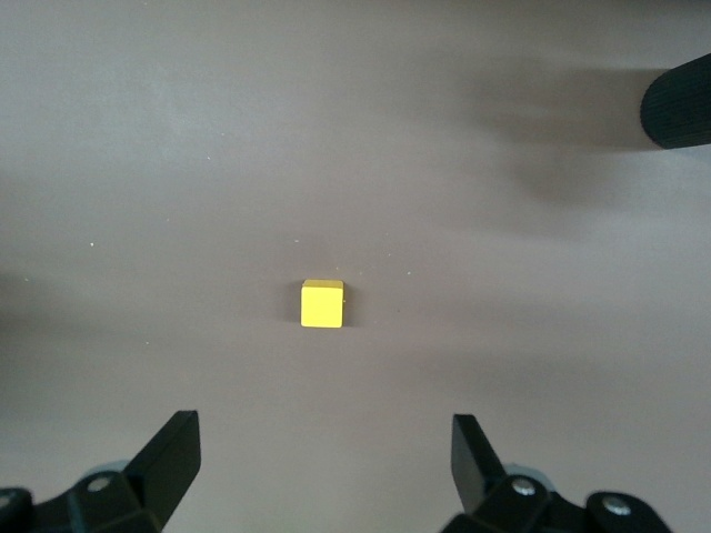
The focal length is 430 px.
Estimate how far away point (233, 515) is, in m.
0.627
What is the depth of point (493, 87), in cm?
52.3
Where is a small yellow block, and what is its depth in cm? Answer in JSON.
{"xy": [322, 294], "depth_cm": 51.8}
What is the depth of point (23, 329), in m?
0.575
